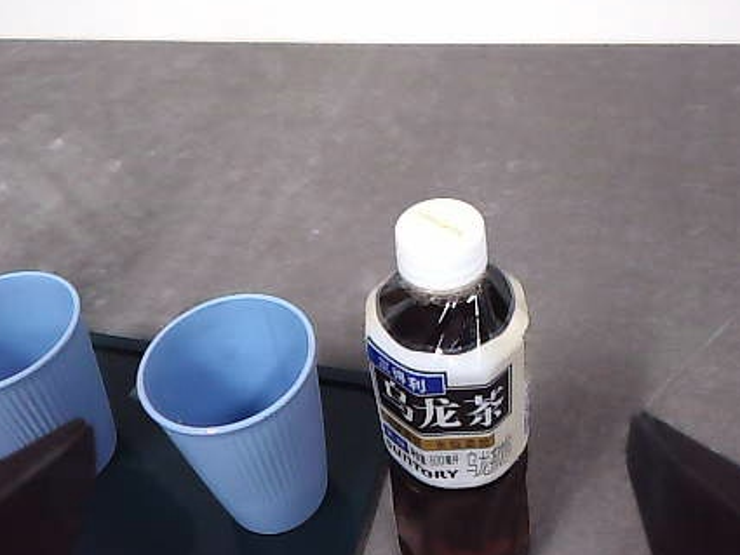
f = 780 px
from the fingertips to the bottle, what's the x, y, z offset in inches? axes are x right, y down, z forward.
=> 1.1, -0.3, 5.7
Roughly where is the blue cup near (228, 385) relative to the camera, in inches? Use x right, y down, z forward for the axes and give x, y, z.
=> -2.7, 2.7, 16.2
